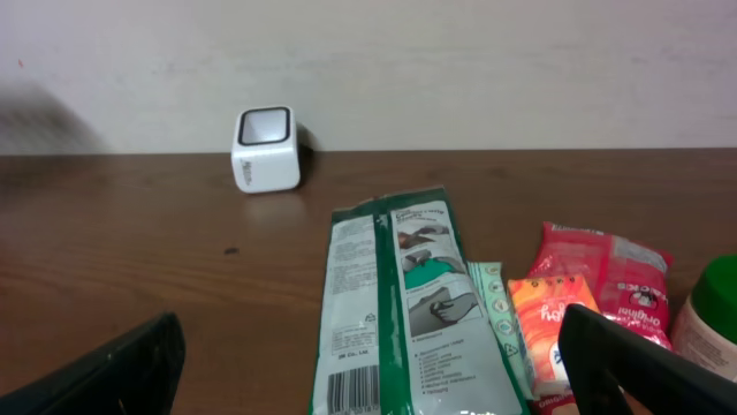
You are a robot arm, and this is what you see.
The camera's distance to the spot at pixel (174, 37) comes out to 0.567 meters.
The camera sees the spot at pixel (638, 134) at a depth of 0.546 meters.
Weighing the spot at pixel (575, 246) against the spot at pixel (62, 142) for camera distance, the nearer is the spot at pixel (575, 246).
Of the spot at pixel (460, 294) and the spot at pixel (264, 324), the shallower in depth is the spot at pixel (460, 294).
